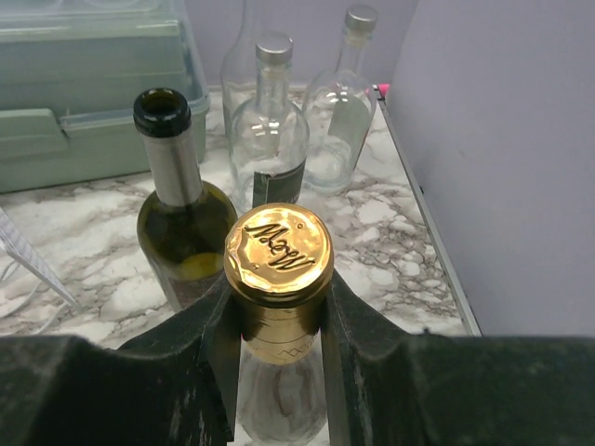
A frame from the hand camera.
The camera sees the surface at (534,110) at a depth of 15.2 in.
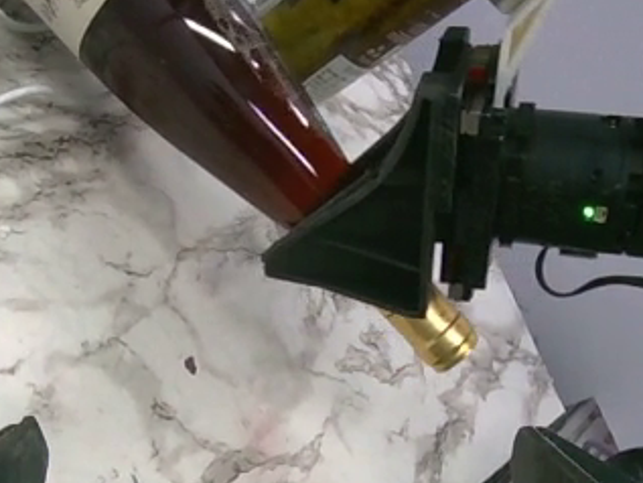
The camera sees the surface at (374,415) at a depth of 19.1 in.
